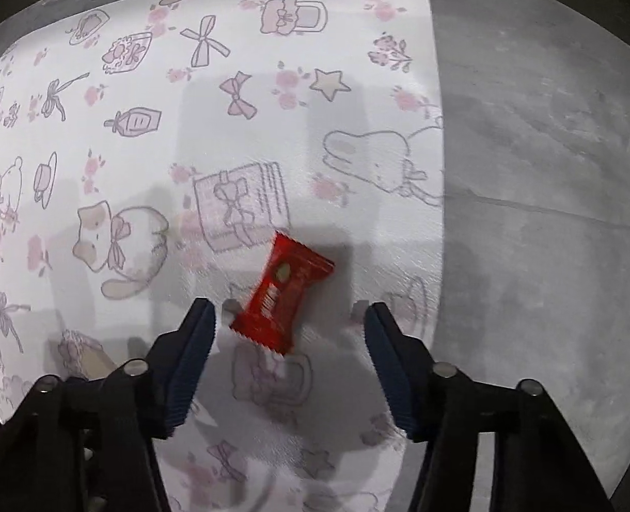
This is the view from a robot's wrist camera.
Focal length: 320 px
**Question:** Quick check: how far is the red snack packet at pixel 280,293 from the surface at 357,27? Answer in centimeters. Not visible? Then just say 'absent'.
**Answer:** 13.2cm

